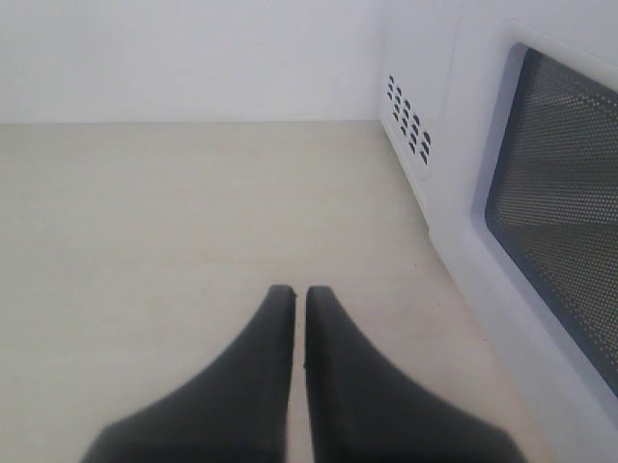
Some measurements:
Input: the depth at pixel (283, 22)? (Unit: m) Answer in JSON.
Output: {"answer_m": 0.580}
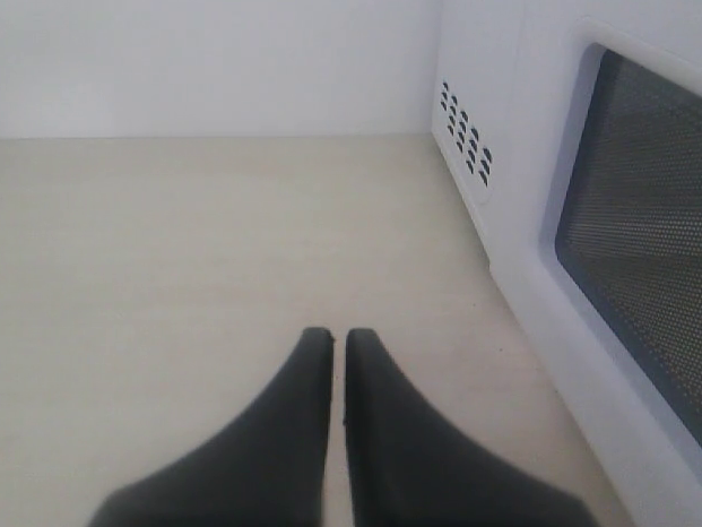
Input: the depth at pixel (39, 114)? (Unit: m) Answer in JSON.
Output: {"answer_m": 0.624}
